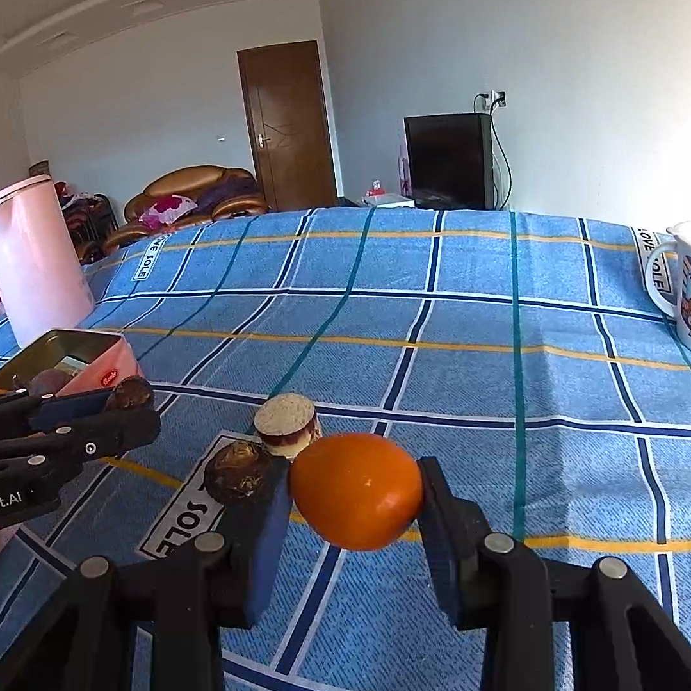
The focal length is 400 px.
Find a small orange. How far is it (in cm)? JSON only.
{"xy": [357, 486], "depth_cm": 9.8}
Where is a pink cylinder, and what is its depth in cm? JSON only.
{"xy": [33, 260], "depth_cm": 36.8}
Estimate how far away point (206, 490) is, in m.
0.197
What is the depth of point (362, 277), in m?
0.377
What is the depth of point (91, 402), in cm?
17.2
